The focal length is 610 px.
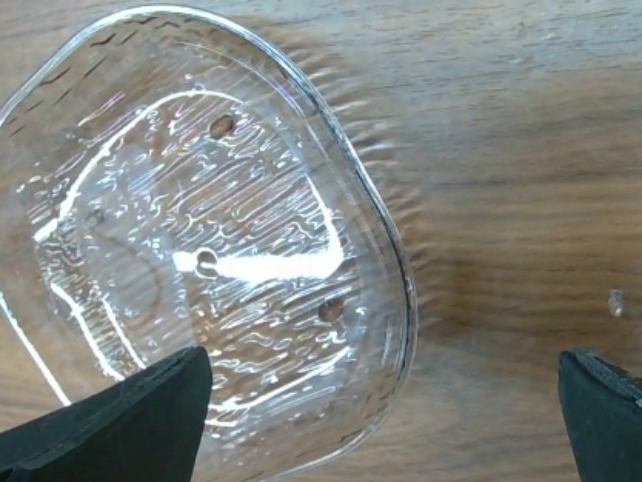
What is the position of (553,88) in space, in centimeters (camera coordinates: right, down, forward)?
(6.0, -3.9, 15.2)

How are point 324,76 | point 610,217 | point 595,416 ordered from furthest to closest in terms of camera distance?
point 324,76
point 610,217
point 595,416

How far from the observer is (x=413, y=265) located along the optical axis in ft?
0.587

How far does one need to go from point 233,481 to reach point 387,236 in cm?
11.3

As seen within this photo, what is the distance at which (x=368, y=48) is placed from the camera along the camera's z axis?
169 millimetres

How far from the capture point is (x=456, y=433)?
18.7cm

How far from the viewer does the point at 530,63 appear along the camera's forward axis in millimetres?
153

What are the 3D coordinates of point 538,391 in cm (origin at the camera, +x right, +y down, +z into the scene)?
(6.5, 4.5, 17.2)

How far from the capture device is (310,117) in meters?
0.180

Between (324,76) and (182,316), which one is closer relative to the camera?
(324,76)

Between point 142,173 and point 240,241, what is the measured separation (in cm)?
3.9

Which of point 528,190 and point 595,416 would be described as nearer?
point 595,416

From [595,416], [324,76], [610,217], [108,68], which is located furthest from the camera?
[108,68]

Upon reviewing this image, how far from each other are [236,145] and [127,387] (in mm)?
93

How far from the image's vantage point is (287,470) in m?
0.216

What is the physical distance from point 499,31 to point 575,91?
0.081 ft

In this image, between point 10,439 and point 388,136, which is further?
point 388,136

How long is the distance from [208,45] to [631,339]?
14.8cm

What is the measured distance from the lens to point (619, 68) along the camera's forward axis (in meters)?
0.145

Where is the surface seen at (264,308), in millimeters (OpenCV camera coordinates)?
(-18, 22, 199)

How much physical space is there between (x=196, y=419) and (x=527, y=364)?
9.5cm

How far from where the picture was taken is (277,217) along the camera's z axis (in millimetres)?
190

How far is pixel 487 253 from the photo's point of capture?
16.9 centimetres
